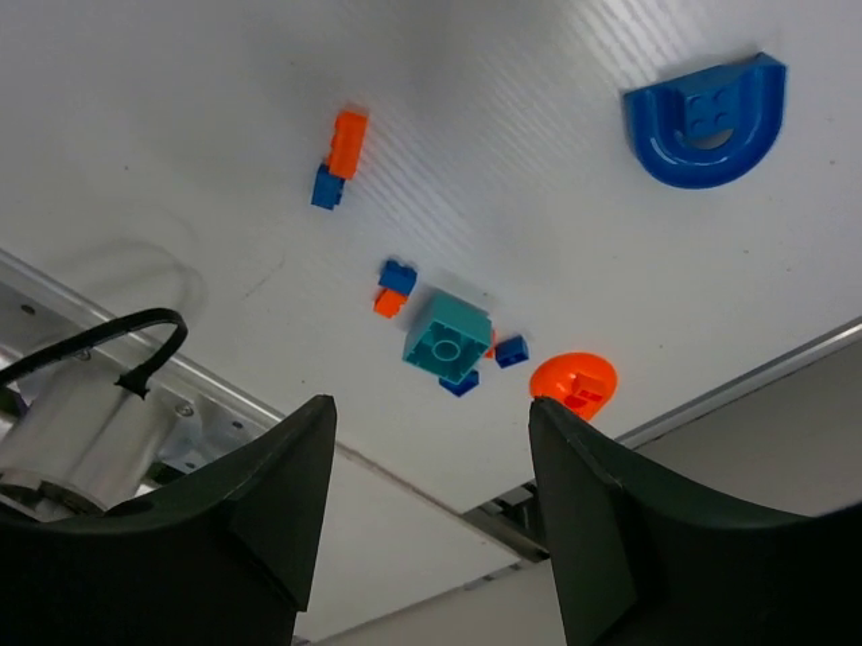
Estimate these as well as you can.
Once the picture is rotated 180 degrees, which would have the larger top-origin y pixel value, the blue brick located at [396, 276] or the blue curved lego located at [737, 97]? the blue curved lego
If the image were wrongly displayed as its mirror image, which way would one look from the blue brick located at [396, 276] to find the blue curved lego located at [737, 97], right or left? left
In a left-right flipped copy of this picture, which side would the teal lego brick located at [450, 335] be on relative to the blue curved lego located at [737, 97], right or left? right
